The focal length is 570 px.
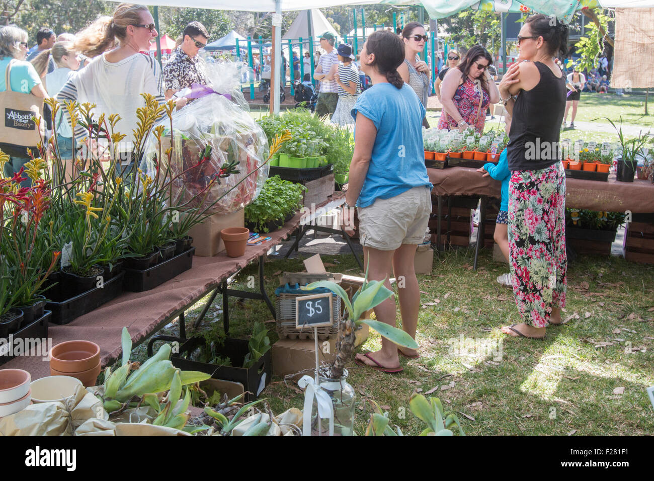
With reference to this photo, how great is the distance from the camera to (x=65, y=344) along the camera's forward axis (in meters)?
1.70

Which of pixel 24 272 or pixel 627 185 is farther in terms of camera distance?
pixel 627 185

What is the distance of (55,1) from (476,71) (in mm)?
34392

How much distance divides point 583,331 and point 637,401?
35.7 inches

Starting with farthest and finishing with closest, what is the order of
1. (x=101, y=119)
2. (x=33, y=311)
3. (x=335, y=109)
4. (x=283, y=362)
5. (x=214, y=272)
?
(x=335, y=109), (x=283, y=362), (x=214, y=272), (x=101, y=119), (x=33, y=311)

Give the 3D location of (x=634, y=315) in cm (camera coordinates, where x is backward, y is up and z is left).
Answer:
(-425, -56, -229)

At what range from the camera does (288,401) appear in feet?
10.3

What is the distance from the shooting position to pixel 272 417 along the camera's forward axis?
3.83 ft

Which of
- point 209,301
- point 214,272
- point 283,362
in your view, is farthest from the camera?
point 209,301

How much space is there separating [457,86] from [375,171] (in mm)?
2996

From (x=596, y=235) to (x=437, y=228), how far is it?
4.85 ft

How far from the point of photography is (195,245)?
10.2 feet

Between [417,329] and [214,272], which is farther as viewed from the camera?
[417,329]

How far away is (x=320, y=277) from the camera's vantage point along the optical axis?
3764mm

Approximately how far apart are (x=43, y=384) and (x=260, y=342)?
182 centimetres

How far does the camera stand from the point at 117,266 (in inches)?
96.2

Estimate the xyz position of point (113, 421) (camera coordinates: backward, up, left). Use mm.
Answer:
(-1217, -386, 454)

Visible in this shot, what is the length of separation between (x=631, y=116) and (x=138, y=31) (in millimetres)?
15502

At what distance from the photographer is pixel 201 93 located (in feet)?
11.8

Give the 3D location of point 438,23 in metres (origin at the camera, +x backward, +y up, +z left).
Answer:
(-34.88, 13.21, -6.83)

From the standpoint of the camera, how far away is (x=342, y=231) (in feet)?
16.7

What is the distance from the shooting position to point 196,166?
2434mm

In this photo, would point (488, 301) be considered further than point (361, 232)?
Yes
